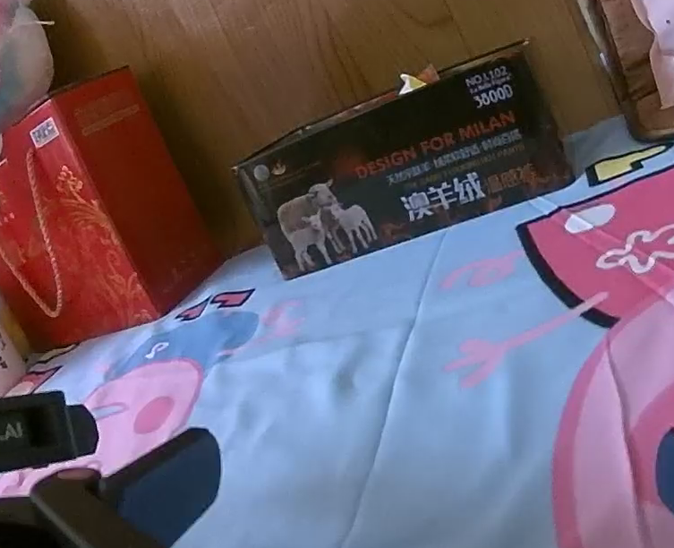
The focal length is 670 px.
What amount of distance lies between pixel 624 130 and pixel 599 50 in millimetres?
85

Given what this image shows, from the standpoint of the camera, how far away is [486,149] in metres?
0.370

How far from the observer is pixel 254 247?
573 mm

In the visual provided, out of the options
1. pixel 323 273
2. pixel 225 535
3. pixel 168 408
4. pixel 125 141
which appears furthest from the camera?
pixel 125 141

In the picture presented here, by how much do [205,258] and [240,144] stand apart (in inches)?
4.10

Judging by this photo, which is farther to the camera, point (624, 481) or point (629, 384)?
point (629, 384)

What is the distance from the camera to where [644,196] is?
0.968ft

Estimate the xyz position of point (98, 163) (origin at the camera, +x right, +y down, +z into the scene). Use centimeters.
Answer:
(-18.8, -8.5, 49.5)

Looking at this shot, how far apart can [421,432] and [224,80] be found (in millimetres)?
424

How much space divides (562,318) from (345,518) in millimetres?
108

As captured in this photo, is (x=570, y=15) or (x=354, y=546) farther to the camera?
(x=570, y=15)

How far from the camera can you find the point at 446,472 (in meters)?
0.192

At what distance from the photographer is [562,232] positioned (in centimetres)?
30.6

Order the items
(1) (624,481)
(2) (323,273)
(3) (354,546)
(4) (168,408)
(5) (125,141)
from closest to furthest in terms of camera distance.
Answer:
1. (1) (624,481)
2. (3) (354,546)
3. (4) (168,408)
4. (2) (323,273)
5. (5) (125,141)

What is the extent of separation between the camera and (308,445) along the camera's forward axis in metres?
0.245

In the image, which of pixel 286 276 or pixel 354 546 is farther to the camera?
pixel 286 276

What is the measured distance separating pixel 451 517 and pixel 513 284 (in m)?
0.131

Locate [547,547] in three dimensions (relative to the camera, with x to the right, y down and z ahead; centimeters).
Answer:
(5.0, 6.7, 14.8)

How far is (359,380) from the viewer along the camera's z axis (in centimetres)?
27.0

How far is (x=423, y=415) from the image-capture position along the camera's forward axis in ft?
0.735

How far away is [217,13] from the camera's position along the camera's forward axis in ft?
1.735

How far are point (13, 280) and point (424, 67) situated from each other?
419mm

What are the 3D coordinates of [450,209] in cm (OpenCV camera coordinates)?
(6.7, -3.9, 39.1)
